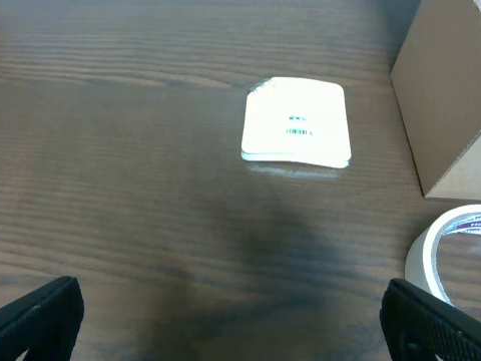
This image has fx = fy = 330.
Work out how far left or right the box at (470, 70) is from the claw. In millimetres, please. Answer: right: 134 mm
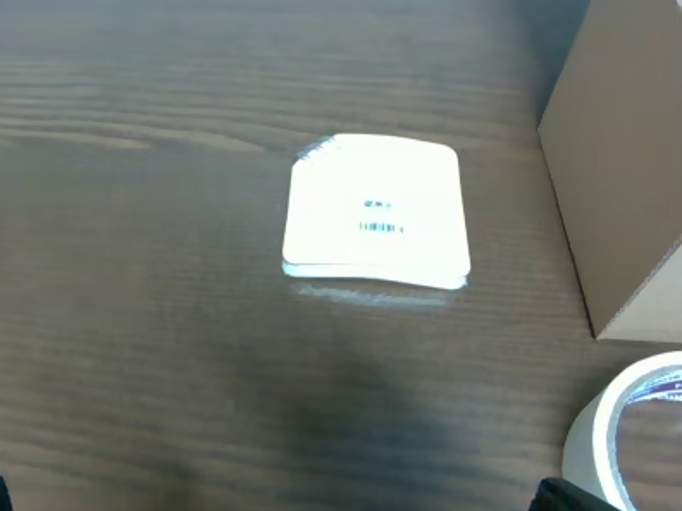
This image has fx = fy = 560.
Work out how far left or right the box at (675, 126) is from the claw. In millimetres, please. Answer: right: 133 mm
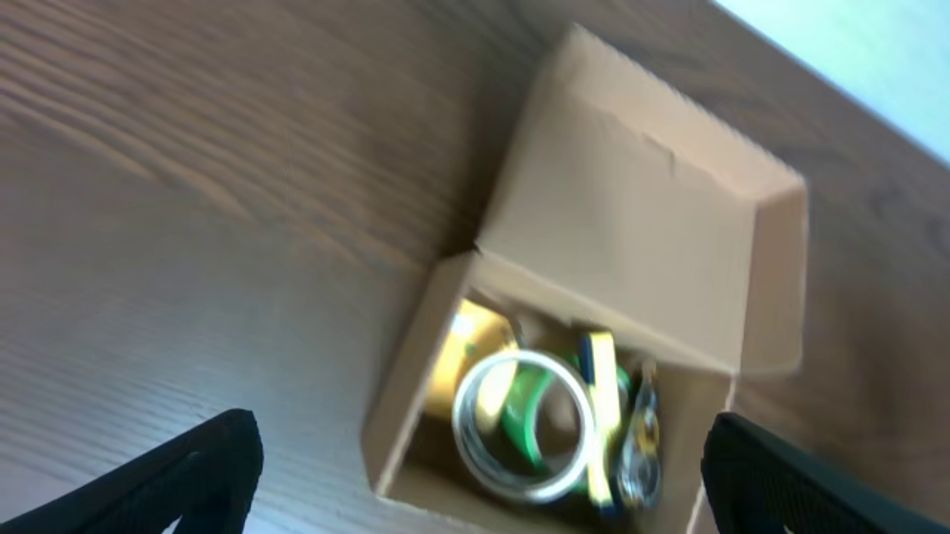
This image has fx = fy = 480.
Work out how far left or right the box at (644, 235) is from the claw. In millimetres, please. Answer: right: 103 mm
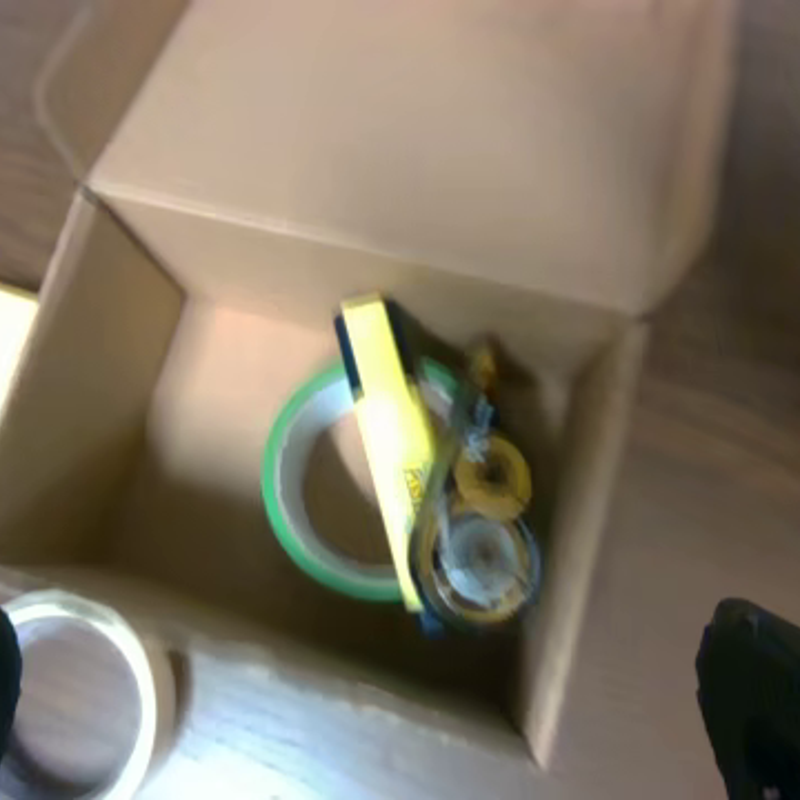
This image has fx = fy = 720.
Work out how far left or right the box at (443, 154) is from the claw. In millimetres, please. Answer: right: 29 mm
